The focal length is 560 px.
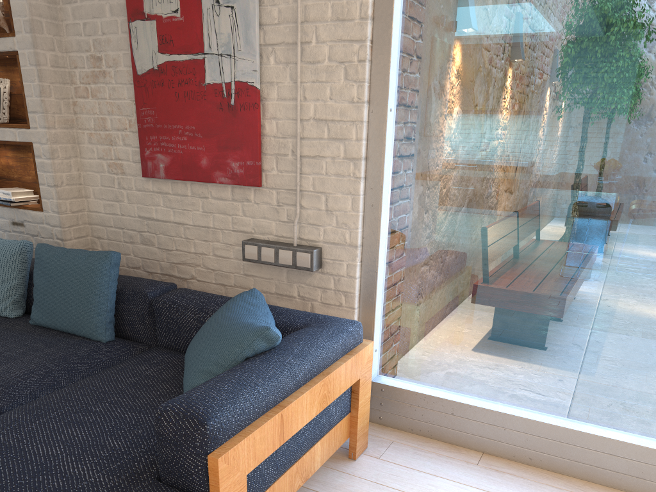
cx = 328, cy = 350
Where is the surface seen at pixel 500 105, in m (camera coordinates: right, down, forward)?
(0.66, -0.94, 2.15)

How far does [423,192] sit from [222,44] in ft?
3.65

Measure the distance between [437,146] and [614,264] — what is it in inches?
33.2

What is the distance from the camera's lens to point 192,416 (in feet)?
5.11

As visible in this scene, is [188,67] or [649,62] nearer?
[649,62]

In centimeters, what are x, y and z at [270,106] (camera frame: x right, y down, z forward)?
(-26, -109, 250)

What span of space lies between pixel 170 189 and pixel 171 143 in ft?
0.79

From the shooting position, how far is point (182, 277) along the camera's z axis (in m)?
3.07

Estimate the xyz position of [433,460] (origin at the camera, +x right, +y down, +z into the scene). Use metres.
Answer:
(0.48, 0.50, 2.52)

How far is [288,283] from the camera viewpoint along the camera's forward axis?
108 inches

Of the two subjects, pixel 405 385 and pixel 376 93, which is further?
pixel 405 385

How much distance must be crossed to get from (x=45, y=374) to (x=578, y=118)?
2.29 meters

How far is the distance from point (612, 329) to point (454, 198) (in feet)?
2.71

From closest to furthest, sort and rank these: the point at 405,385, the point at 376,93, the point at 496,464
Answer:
the point at 376,93
the point at 496,464
the point at 405,385

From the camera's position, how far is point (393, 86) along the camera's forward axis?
7.55 ft

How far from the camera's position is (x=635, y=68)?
6.29ft

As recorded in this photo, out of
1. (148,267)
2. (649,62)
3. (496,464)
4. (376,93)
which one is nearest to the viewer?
(649,62)

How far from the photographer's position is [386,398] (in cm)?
274

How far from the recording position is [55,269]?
2.65 metres

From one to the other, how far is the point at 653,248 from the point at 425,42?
3.87 ft

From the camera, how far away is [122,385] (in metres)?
2.18

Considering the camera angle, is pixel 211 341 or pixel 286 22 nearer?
pixel 211 341

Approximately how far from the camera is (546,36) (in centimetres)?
201
